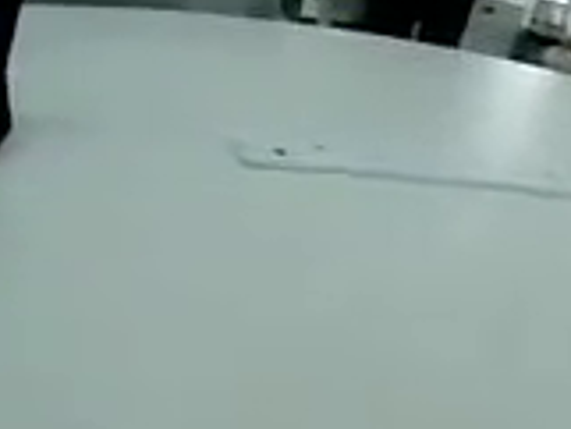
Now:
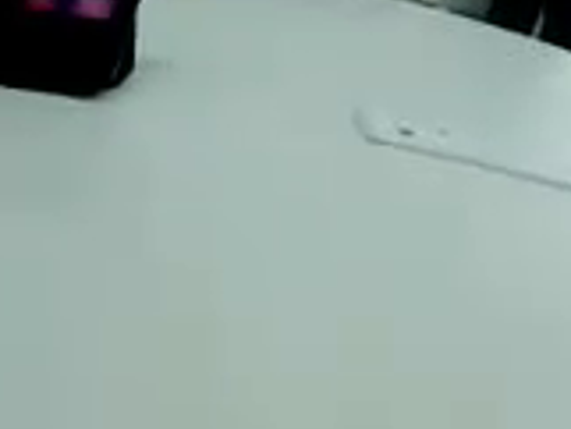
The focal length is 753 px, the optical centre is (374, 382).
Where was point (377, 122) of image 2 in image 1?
[256, 146]
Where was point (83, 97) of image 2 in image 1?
out of view
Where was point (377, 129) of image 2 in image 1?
[255, 153]
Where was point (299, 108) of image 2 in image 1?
[182, 143]
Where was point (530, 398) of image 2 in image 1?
[437, 397]
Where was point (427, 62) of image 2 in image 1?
[309, 79]
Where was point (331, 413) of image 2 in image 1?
out of view
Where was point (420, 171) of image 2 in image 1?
[307, 189]
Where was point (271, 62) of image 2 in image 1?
[151, 101]
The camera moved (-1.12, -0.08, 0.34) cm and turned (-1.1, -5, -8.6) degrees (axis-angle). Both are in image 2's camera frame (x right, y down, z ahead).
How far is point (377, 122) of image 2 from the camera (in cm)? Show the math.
In image 1: (256, 146)
Lens distortion: too large to triangulate
Depth ≈ 50.4 cm
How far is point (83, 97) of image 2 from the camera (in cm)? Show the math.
In image 1: out of view, so can't triangulate
Depth ≈ 40.8 cm
